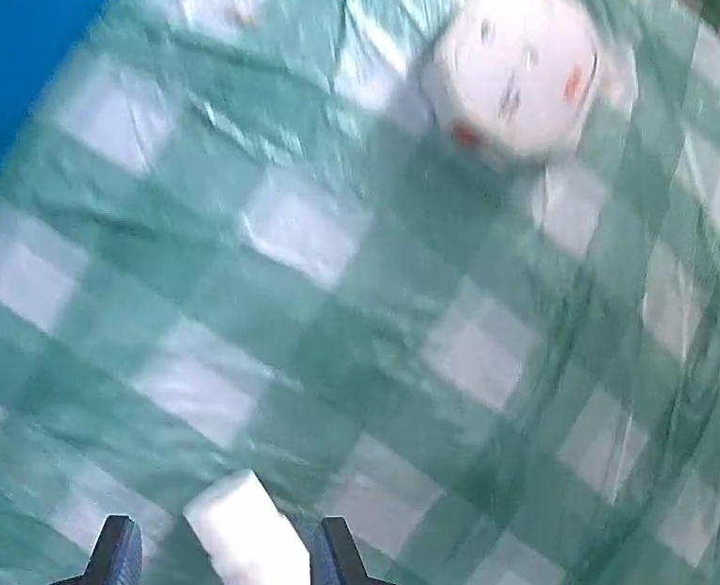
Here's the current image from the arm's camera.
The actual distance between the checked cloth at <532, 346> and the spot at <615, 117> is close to 9.3cm.
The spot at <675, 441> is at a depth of 19.8cm.
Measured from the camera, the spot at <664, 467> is 19.8cm away.
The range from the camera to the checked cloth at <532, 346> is 19.1cm.
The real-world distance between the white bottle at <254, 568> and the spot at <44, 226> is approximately 12.7cm.
